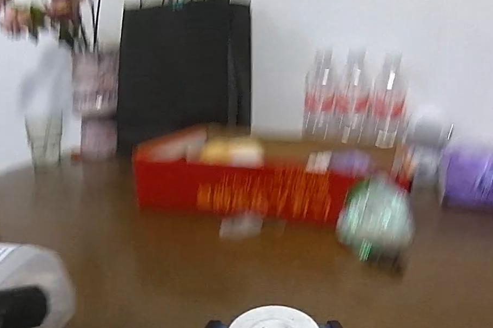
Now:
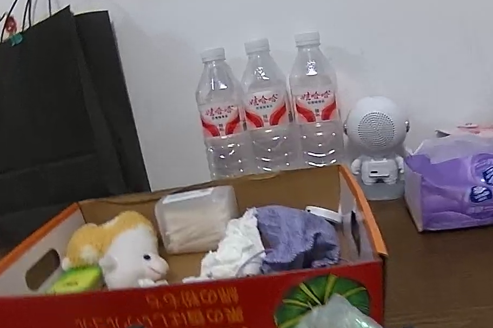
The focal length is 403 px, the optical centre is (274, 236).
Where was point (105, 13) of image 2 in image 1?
[248, 3]
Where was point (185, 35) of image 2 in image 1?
[305, 32]
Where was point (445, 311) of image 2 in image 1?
[444, 233]
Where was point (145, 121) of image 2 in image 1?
[260, 87]
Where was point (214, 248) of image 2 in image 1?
hidden
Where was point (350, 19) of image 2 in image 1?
[425, 47]
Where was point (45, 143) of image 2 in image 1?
[185, 82]
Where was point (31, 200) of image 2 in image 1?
[160, 122]
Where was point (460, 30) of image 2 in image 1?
out of view
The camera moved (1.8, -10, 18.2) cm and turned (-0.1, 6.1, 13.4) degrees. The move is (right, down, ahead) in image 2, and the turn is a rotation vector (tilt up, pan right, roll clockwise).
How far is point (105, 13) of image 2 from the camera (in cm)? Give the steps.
Match in image 1: (248, 3)
Lens distortion: too large to triangulate
Estimated depth ≈ 47.8 cm
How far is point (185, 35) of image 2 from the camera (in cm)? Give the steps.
Match in image 1: (305, 32)
Lens distortion: too large to triangulate
Estimated depth ≈ 50.6 cm
